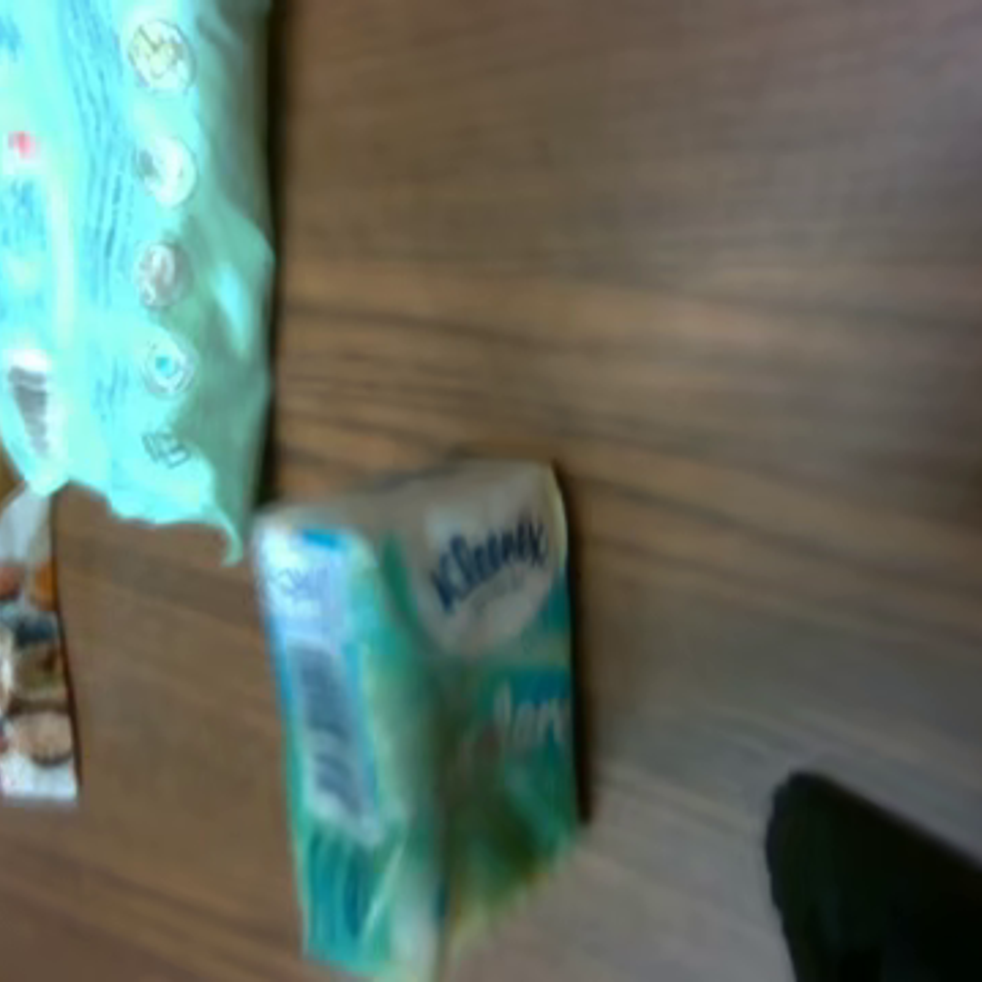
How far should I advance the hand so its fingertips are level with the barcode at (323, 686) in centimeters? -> 3.2
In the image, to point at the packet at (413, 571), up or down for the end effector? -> up
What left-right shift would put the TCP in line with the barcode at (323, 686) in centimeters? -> left: 0.6
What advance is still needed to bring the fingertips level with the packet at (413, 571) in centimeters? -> 3.4
